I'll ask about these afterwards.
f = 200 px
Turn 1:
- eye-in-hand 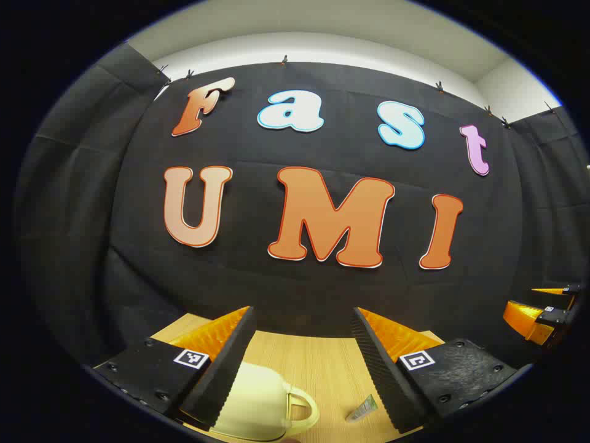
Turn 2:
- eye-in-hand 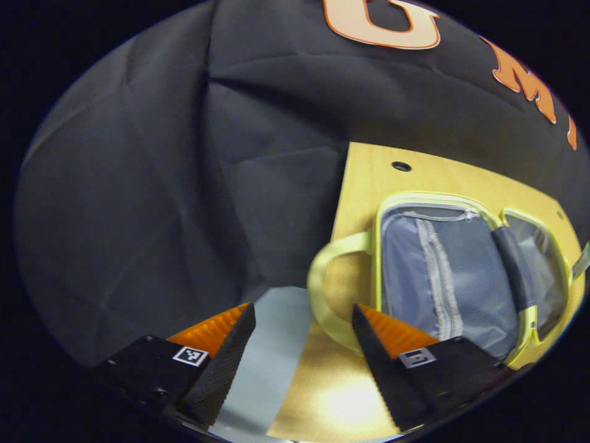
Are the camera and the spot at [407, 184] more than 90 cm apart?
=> No
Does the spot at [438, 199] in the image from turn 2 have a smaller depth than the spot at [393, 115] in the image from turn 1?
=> Yes
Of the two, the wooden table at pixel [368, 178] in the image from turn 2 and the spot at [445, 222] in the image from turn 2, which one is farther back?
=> The wooden table at pixel [368, 178] in the image from turn 2
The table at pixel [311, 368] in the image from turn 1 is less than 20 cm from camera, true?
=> No
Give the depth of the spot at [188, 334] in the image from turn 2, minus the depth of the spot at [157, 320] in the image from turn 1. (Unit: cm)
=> -58.1 cm
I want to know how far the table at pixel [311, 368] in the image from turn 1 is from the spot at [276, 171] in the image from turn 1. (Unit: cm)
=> 76.3 cm
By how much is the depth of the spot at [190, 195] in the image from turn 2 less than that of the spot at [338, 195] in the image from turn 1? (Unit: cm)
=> 10.5 cm
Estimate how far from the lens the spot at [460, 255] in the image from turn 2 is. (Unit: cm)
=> 18.8 cm
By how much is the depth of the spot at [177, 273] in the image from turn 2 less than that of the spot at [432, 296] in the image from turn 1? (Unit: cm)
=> 11.0 cm
